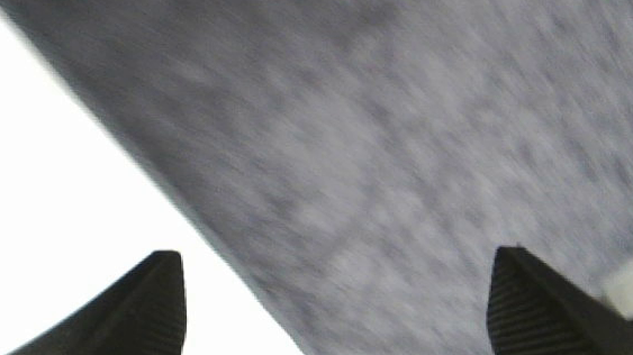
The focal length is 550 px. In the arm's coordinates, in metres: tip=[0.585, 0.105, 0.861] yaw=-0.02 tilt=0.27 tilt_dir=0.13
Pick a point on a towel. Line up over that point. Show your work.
Towel: pixel (407, 121)
Where the gripper would land: (253, 119)
Offset right in the image ~ 0.073 m
Offset up in the image ~ -0.006 m
Image right, in the arm's axes = (cos(yaw), sin(yaw)) = (cos(-0.02), sin(-0.02)) = (1.000, -0.020)
Image up, in the arm's axes = (-sin(yaw), cos(yaw)) = (0.020, 1.000)
Move = offset right * image right + offset up * image up = 0.073 * (1.000, -0.020) + (-0.006) * (0.020, 1.000) = (0.073, -0.007) m
Target = tip + move = (0.585, 0.105) + (0.073, -0.007) = (0.658, 0.098) m
Length of the move = sqrt(0.073**2 + (-0.007)**2) = 0.073 m
Already lined up (within 0.02 m)? 0.073 >= 0.02, so no
